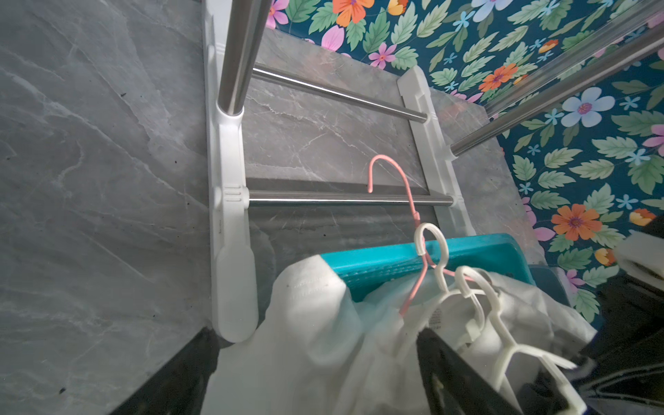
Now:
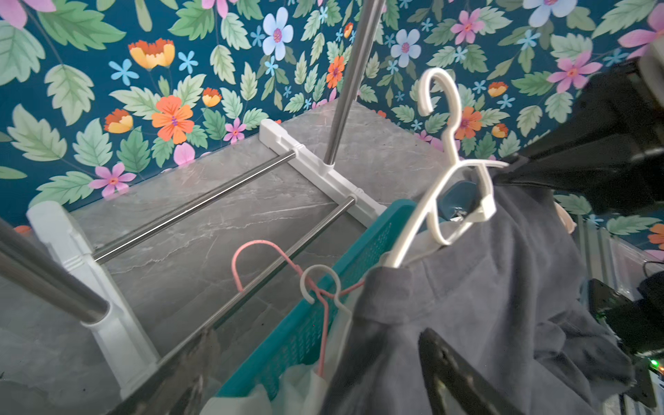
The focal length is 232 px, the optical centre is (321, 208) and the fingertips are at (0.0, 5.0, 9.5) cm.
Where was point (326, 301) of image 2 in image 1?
[427, 265]
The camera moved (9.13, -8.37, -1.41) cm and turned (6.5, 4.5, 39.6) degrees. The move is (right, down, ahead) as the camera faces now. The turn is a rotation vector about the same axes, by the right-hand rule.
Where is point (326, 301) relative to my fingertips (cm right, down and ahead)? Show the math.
In image 1: (427, 265)
Lens distortion: small
Corrected for the turn = (427, 265) rotated by (-6.5, -4.5, -39.6) degrees = (428, 215)
Disparity in x = 428 - 326 = 102 px
Pixels from centre = 428 - 321 = 107 px
Depth = (focal length * move right - pixels from centre * move ahead) / disparity = (232 * 9.13 - 107 * (-1.41)) / 102 = (2118.16 - (-150.87)) / 102 = 2269.03 / 102 = 22.2 cm
Right of the camera: about 0.6 cm
Down from the camera: about 8.3 cm
From the fingertips = (right, down, depth) - fingertips = (0.6, 8.3, 22.2) - (0.0, 5.0, 9.5) = (0.6, 3.3, 12.7) cm
If I closed now, would that point be between the fingertips? no
